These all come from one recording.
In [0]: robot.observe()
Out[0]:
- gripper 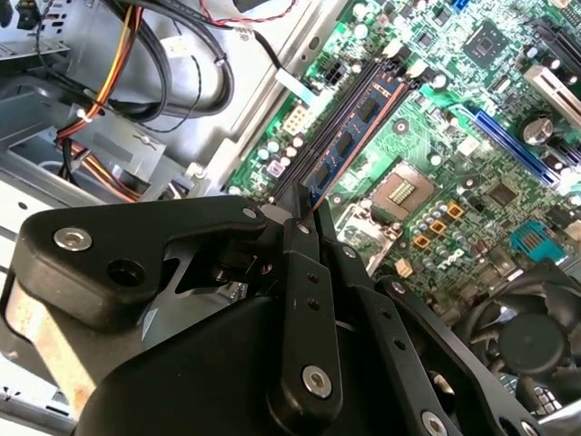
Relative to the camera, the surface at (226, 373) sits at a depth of 2.5 in.
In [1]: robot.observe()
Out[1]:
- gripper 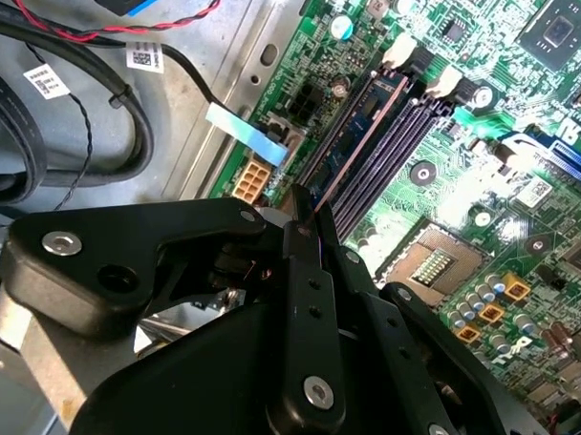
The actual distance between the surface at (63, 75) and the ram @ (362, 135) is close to 5.2 in.
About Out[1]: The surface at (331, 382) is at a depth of 2.6 in.
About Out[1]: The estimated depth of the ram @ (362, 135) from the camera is 5.8 in.
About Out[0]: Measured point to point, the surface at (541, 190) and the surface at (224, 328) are 12.2 in apart.
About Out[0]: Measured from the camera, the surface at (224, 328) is 2.9 in away.
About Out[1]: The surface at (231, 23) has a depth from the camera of 6.3 in.
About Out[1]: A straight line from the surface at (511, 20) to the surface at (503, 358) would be 7.5 in long.
